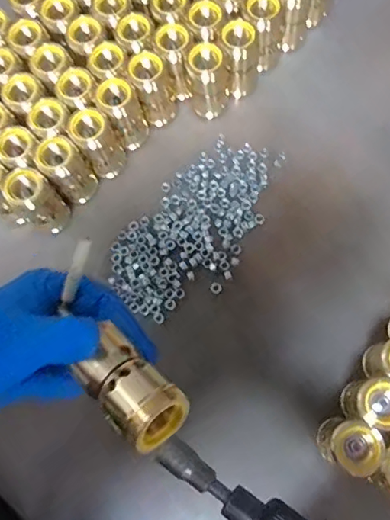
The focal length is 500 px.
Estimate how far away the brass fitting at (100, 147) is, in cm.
40.3
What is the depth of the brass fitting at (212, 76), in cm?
41.2
